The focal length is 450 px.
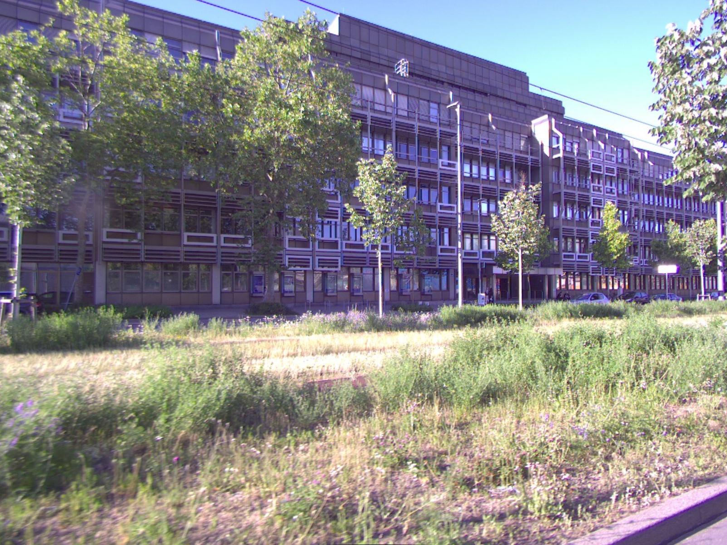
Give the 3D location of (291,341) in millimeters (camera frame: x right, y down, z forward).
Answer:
(-1475, 1360, 9168)

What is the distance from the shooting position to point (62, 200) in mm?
11995

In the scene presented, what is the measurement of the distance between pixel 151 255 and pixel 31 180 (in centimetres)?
2252

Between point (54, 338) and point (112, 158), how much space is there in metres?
17.9

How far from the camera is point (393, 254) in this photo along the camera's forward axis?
34728mm

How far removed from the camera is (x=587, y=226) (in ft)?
174

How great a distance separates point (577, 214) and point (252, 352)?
53.0 metres

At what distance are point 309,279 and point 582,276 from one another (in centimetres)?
3584

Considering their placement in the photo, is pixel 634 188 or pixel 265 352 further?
pixel 634 188

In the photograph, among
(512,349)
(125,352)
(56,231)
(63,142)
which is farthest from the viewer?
(56,231)

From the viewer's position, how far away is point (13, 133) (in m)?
10.8

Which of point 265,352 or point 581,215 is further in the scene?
point 581,215

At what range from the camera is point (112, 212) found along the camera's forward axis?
38704 millimetres

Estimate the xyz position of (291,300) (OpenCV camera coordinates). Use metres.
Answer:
(-5.99, 2.25, 37.33)

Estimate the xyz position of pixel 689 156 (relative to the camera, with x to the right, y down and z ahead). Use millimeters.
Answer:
(4801, -1642, 6415)

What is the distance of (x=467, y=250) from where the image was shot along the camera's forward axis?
49.1m

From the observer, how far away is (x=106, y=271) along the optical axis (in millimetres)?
31638

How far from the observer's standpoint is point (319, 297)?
38409 millimetres

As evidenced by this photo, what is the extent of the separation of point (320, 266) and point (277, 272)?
3785mm

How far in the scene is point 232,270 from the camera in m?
35.4

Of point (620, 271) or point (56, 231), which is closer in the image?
point (56, 231)

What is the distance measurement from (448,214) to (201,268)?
78.5 feet

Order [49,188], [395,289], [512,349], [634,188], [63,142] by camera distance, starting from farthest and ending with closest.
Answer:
[634,188] → [395,289] → [63,142] → [49,188] → [512,349]
